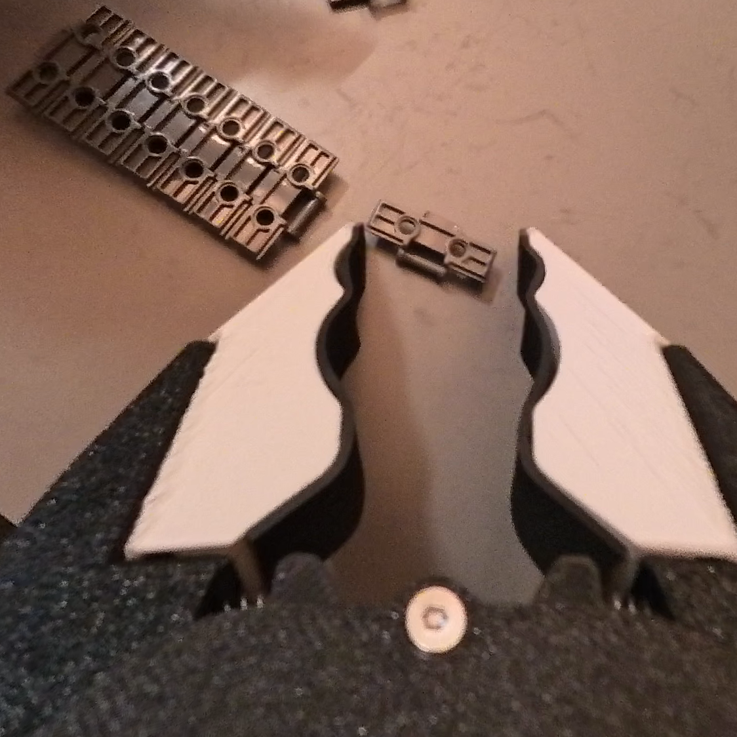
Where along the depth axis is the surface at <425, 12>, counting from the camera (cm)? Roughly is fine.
Its depth is about 16 cm.
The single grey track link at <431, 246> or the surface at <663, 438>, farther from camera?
Farther: the single grey track link at <431, 246>
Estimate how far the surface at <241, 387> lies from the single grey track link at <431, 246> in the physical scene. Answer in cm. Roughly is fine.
~8 cm
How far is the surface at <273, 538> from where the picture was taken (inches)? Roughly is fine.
The camera is 3 in from the surface at <273, 538>.
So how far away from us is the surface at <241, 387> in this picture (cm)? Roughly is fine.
Somewhere near 9 cm.
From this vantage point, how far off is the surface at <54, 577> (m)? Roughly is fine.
That's 0.07 m.
